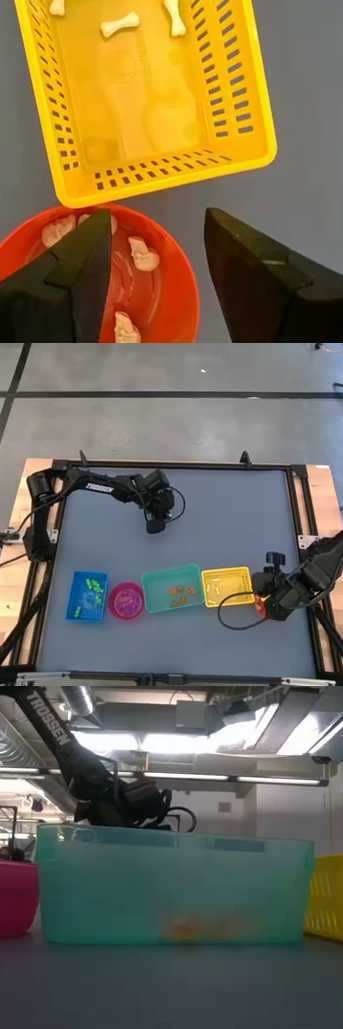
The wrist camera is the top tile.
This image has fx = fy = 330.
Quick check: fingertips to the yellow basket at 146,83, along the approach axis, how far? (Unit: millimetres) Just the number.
123
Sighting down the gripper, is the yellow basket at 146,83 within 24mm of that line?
nope
